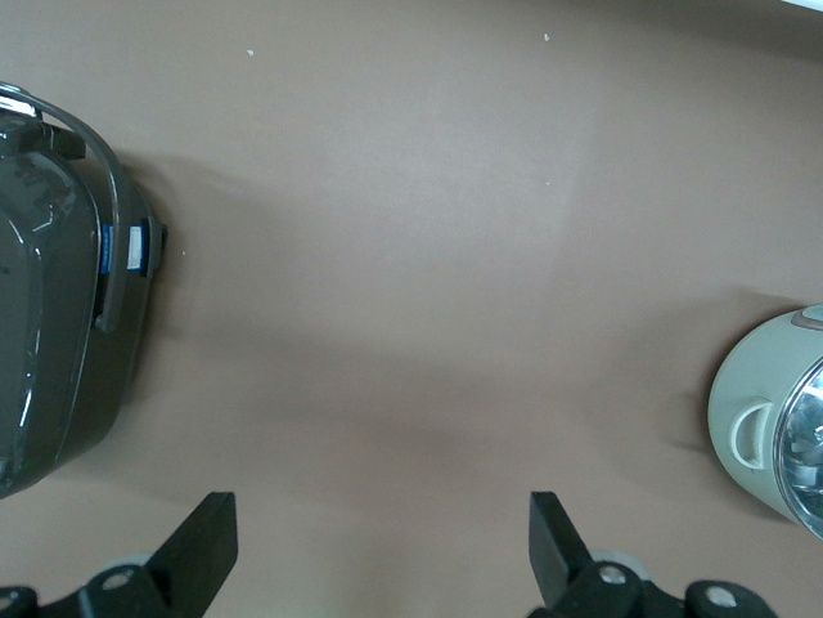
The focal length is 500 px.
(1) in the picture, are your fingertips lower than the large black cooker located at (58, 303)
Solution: Yes.
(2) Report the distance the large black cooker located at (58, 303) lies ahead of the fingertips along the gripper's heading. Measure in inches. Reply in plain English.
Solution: The axial distance from the jaws to the large black cooker located at (58, 303) is 11 in.
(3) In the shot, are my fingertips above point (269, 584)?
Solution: Yes.
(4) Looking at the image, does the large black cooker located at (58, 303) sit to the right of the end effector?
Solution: No.
